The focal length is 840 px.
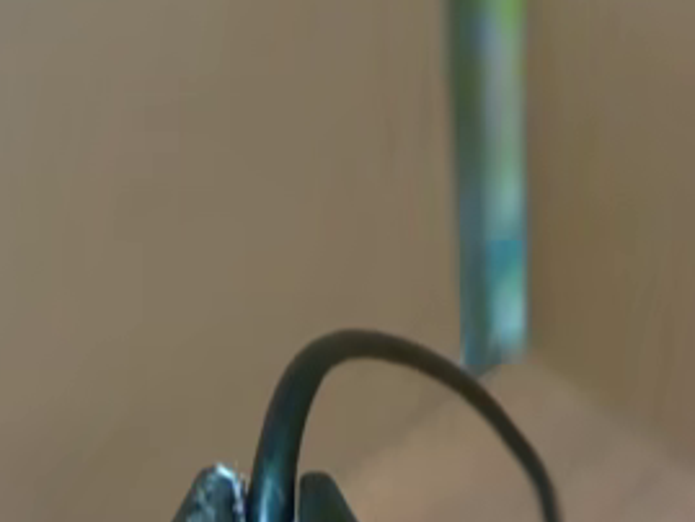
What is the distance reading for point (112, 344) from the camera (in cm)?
53.5

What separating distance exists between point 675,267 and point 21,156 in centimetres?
44.5

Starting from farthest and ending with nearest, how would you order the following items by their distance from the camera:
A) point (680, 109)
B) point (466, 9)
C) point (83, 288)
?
point (466, 9) → point (680, 109) → point (83, 288)

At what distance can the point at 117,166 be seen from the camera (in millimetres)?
484

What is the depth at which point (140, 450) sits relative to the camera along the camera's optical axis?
0.587 metres

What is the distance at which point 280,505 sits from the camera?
0.273 feet

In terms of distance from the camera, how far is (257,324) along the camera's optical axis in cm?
60.4

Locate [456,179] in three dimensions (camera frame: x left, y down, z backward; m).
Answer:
(-0.084, -0.065, -0.665)

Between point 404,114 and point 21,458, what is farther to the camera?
point 404,114

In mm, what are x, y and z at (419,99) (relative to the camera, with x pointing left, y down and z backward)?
(-51, -117, -606)

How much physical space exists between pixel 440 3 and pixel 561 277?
26.4cm

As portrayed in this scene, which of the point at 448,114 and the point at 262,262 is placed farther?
the point at 448,114

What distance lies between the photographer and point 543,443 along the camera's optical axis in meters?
0.713

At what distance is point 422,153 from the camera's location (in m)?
0.631

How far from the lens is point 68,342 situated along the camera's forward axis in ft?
1.690

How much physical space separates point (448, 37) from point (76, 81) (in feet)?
0.898

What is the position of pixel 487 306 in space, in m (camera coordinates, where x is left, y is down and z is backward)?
(-0.122, 0.039, -0.762)

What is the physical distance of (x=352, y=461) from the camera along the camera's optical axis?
72.5 cm

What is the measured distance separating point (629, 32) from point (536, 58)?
0.088 m

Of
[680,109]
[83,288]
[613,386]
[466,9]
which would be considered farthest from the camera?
[613,386]

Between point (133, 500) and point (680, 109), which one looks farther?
point (133, 500)

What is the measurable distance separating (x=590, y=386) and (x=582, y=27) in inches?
12.40

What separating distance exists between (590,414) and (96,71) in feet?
1.640
